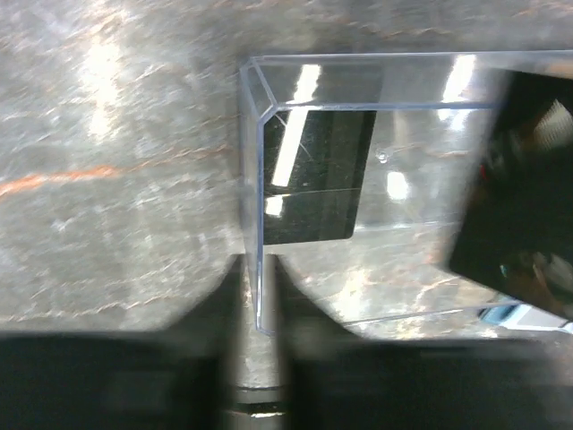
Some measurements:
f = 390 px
Q: Depth estimate for the black credit card @ (320, 179), please. (Unit: m) No need to be exact.
A: 0.19
Q: Taking 0.2 m as the threshold, is the spot at pixel (547, 236) beyond it from the camera? (yes/no)
A: No
Q: What's the depth to the spot at pixel (550, 288) in m? No need to be exact.
A: 0.12
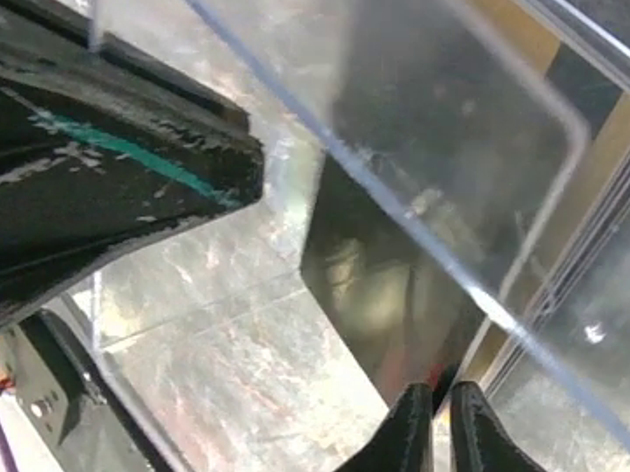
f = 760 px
Q: Depth estimate for the spot at pixel (574, 231), please. (Unit: m) No need to be exact.
A: 0.12
Q: Taking 0.13 m as the threshold, is the spot at pixel (279, 367) beyond it from the camera? (yes/no)
A: Yes
Q: What's the depth to the spot at pixel (100, 112) in m? No need to be exact.
A: 0.11
